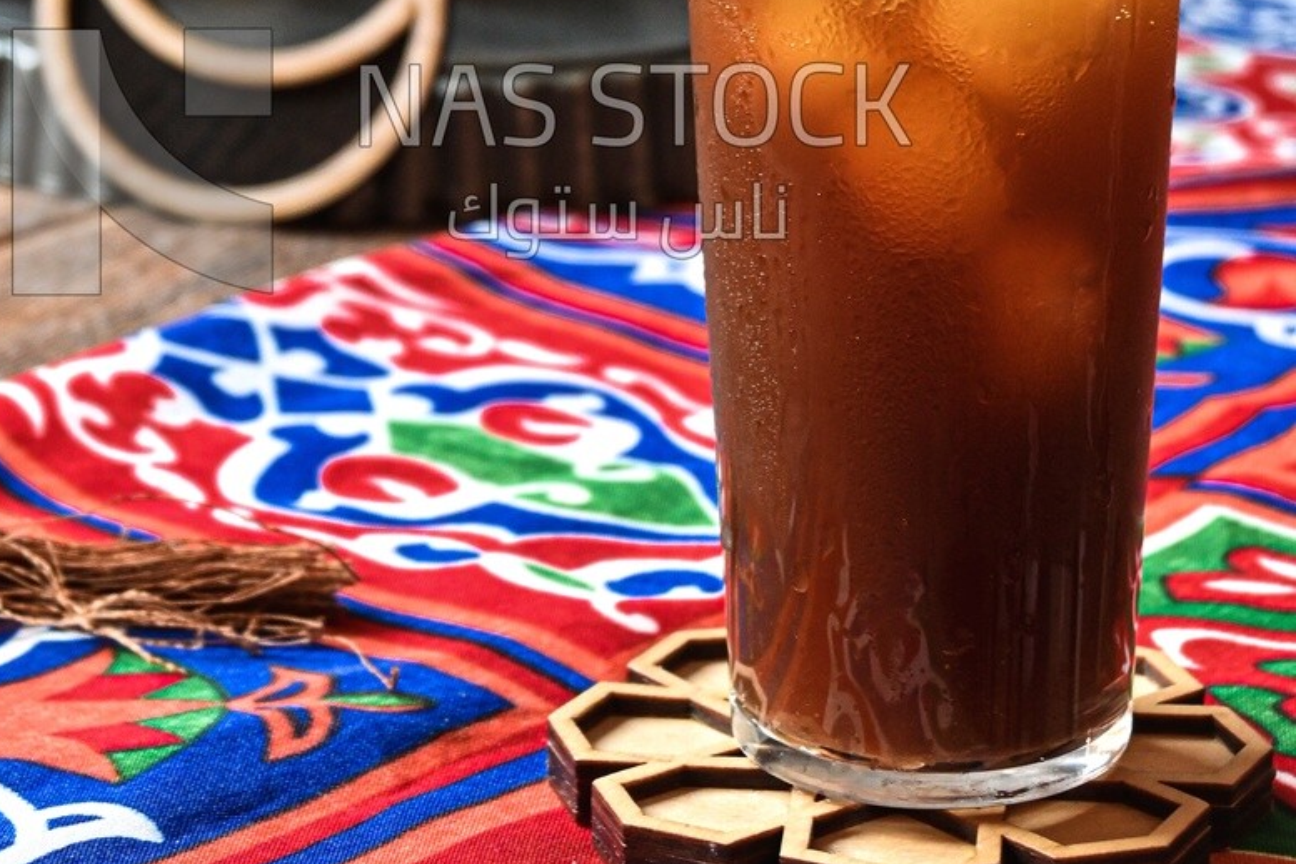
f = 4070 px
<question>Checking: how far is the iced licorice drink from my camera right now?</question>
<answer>Its depth is about 59.4 cm.</answer>
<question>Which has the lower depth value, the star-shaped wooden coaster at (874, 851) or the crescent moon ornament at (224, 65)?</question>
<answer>Looks like the star-shaped wooden coaster.</answer>
